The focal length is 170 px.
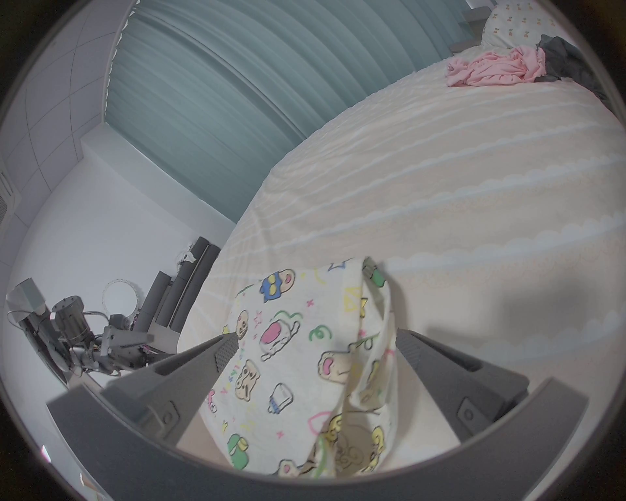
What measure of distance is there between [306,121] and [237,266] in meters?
1.257

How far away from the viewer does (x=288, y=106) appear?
3.440 ft

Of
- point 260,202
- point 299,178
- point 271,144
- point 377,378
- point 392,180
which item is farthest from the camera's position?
point 271,144

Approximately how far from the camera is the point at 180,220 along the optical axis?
1785mm

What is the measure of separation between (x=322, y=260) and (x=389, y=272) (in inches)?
4.13

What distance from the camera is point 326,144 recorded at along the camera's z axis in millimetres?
597

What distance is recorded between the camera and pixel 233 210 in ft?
6.972

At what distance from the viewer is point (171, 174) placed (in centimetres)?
171.4

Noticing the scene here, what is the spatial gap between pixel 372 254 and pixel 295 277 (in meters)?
0.091

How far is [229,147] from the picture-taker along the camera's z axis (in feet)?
4.582

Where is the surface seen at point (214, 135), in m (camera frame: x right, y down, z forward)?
(-0.957, -1.117, 1.293)

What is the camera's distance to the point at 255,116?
3.689ft

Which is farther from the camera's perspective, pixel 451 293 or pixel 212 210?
pixel 212 210

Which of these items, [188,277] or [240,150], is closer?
[240,150]

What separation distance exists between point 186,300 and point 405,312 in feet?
7.180

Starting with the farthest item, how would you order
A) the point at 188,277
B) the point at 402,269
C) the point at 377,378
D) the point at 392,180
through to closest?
the point at 188,277
the point at 392,180
the point at 402,269
the point at 377,378

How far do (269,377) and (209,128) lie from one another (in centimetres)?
193.3

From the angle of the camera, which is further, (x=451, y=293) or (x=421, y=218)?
(x=421, y=218)

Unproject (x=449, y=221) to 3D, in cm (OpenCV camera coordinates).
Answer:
(13.5, -2.9, 13.7)

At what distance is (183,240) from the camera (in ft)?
6.069

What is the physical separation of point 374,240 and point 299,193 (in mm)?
333

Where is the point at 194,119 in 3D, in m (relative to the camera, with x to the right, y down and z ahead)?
(-1.138, -1.262, 1.145)

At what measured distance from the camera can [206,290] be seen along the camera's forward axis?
0.662m
